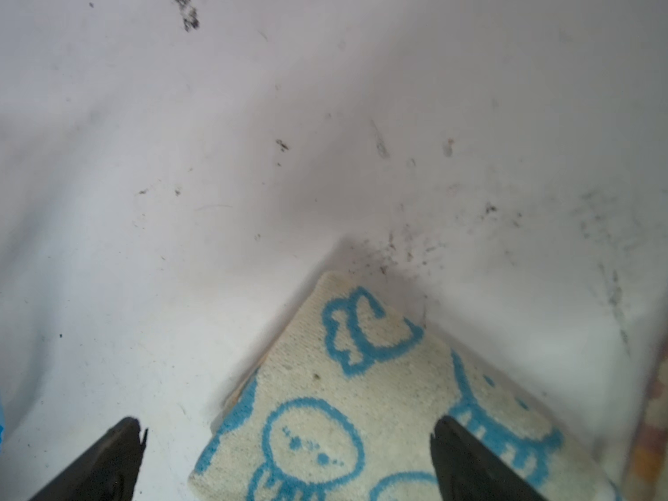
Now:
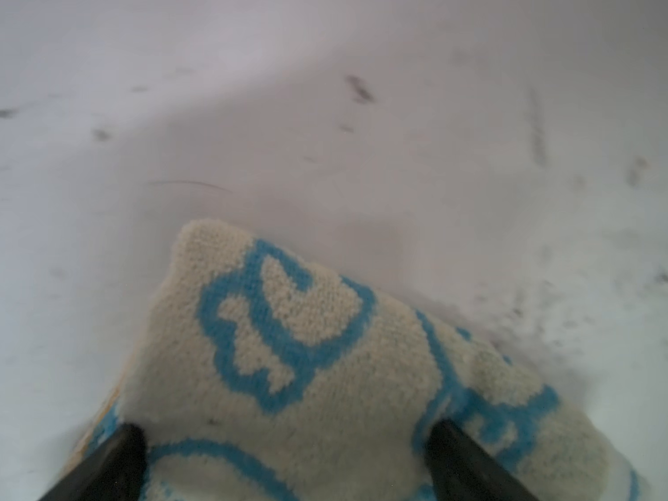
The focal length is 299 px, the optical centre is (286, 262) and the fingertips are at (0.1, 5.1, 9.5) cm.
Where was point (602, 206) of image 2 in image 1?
[432, 173]
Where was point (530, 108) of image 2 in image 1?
[373, 129]
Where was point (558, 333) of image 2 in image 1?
[422, 256]
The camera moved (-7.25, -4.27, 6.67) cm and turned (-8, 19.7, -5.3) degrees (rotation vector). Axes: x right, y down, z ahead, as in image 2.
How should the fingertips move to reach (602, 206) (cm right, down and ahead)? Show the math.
Match in image 1: (432, 173)
Lens distortion: small
Without the rotation = (432, 173) rotated by (8, -19.7, 5.3) degrees = (332, 146)
Disparity in x = 332 − 602 = -270 px
Pixels from centre = 332 − 286 = 46 px
Depth = (focal length × move right − pixels from centre × move ahead) ÷ disparity = (299 × (-7.25) − 46 × 6.67) ÷ (-270) = (-2167.75 − 306.82) ÷ (-270) = -2474.57 ÷ (-270) = 9.2 cm
Right of the camera = (x − centre x) × depth ÷ focal length = (602 − 286) × 9.2 ÷ 299 = 9.7 cm
Down from the camera = (y − centre y) × depth ÷ focal length = (206 − 262) × 9.2 ÷ 299 = -1.7 cm
From the fingertips = (right, down, depth) − fingertips = (9.7, -1.7, 9.2) − (0.1, 5.1, 9.5) = (9.6, -6.8, -0.3) cm
Would the fingertips close on that exact spot? no
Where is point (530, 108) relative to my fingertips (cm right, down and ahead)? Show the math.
Match in image 1: (373, 129)
Lens distortion: small
Without the rotation = (373, 129) rotated by (8, -19.7, 5.3) degrees = (284, 87)
Disparity in x = 284 − 530 = -246 px
Pixels from centre = 284 − 286 = -2 px
Depth = (focal length × move right − pixels from centre × move ahead) ÷ disparity = (299 × (-7.25) − (-2) × 6.67) ÷ (-246) = (-2167.75 − (-13.34)) ÷ (-246) = -2154.41 ÷ (-246) = 8.8 cm
Right of the camera ≈ 7.2 cm
Down from the camera ≈ -4.2 cm
From the fingertips = (right, down, depth) − fingertips = (7.2, -4.2, 8.8) − (0.1, 5.1, 9.5) = (7.1, -9.3, -0.7) cm
Would the fingertips close on that exact spot? no
